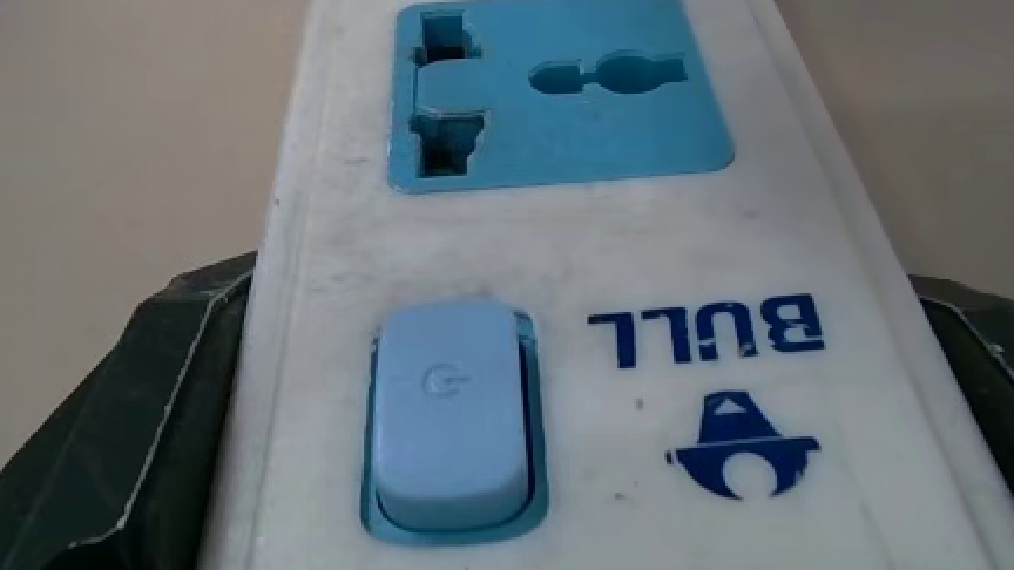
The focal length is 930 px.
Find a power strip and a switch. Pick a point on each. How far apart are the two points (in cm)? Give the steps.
Power strip: at (602, 397), depth ≈ 6.8 cm
Switch: at (449, 463), depth ≈ 6.3 cm
Difference across the image ≈ 1.2 cm
Depth difference = 6.8 − 6.3 = 0.5 cm
Distance = √(difference across the image² + depth difference²) = √(1.2² + 0.5²) = 1.3 cm
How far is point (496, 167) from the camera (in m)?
0.086
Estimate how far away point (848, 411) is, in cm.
6.6
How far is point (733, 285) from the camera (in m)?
0.074
